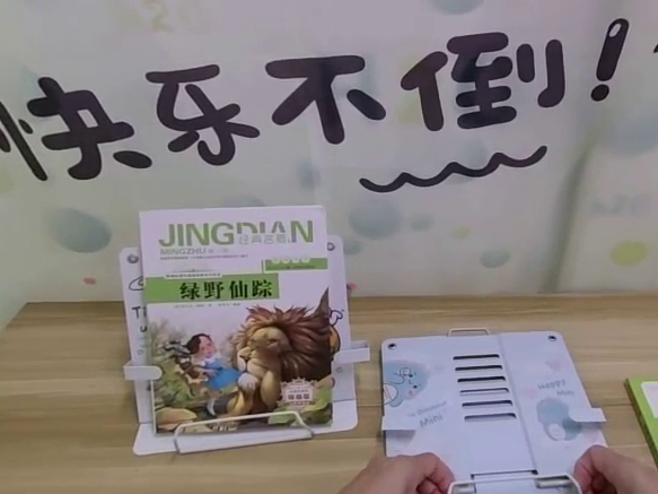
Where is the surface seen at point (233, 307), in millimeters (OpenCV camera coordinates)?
(-87, 63, 536)

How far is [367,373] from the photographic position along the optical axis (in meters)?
0.591

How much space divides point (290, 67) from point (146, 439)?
40.9 centimetres

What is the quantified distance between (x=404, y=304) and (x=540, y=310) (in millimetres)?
174

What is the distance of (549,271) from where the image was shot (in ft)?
2.176

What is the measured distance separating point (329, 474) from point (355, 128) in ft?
1.198

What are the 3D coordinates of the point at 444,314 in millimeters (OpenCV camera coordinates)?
(144, 94, 661)

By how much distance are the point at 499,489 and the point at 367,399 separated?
0.160 m

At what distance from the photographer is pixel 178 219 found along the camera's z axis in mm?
530

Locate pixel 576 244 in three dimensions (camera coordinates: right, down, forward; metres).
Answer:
(0.311, -0.002, 0.640)

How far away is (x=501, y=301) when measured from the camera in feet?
2.228

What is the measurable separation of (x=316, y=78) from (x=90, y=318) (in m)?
0.436

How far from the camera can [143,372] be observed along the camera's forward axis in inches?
21.82

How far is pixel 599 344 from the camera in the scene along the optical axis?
0.589m

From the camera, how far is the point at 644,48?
1.544ft

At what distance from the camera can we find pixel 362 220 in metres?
0.620

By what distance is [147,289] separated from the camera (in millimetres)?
541

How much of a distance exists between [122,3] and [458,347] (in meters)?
0.488
